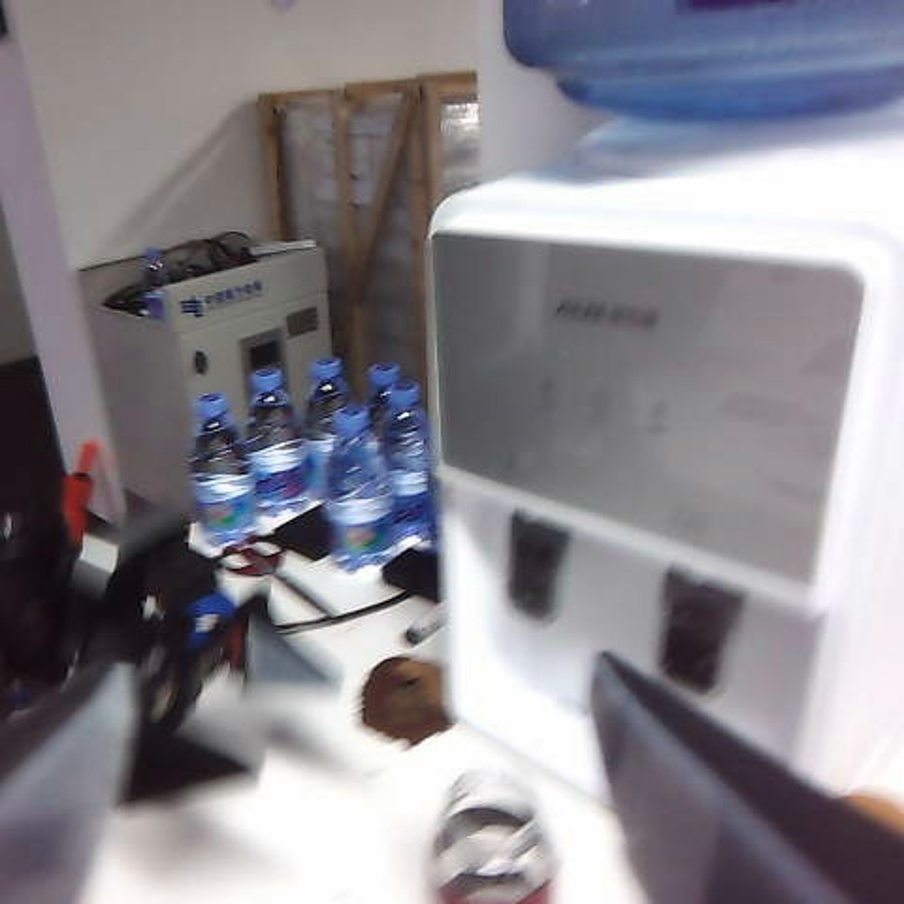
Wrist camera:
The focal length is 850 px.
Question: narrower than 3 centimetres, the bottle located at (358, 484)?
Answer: No.

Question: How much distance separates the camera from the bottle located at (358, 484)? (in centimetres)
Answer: Roughly 82.4 centimetres from the viewpoint.

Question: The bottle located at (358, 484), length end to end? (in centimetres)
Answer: 16.4 centimetres end to end.

